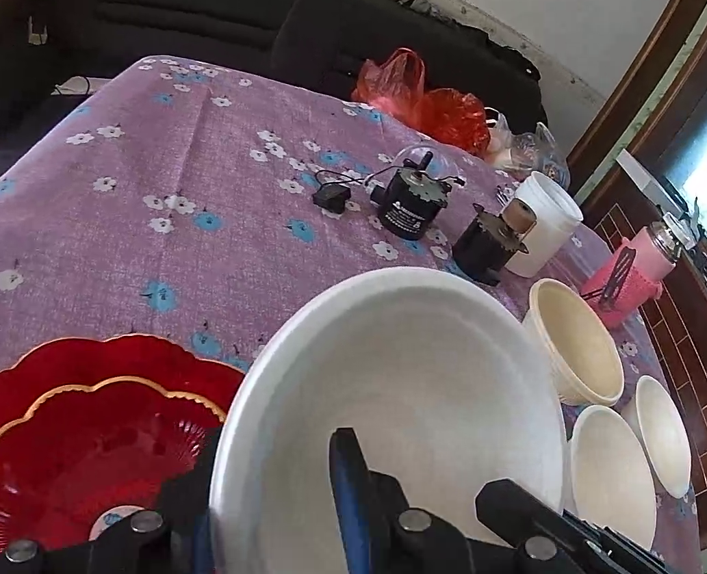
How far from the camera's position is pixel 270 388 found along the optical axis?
0.093 metres

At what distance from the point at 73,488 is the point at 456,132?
1238mm

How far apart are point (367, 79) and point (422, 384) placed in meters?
1.093

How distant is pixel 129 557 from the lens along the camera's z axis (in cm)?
5.6

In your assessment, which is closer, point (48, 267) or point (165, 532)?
point (165, 532)

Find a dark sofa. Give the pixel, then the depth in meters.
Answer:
[178,27], 1.067 meters

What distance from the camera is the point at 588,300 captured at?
1.716ft

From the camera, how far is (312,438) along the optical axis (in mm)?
124

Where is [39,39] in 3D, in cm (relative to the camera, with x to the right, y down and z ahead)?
(-94.8, -85.4, 89.9)

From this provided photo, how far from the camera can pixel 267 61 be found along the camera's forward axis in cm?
118.5

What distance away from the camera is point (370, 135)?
0.553 m

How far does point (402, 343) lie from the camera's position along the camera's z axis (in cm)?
14.2

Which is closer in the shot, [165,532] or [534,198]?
[165,532]

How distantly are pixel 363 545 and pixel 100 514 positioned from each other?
6.42 inches

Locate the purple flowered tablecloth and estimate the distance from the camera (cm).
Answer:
(144, 198), 31.3 cm

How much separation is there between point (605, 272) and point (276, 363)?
544 millimetres

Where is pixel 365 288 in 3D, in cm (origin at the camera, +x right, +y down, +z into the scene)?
(0.4, 0.0, 12.0)

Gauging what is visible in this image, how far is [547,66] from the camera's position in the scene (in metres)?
1.495

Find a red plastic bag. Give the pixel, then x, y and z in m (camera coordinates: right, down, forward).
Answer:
(412, 98), at (0.170, -0.497, 1.032)

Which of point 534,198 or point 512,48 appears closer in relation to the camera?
point 534,198

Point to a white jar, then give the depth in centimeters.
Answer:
(545,225), 43.6 centimeters

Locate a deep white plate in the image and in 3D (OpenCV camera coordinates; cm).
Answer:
(418, 416), at (2.6, 4.9, 15.5)
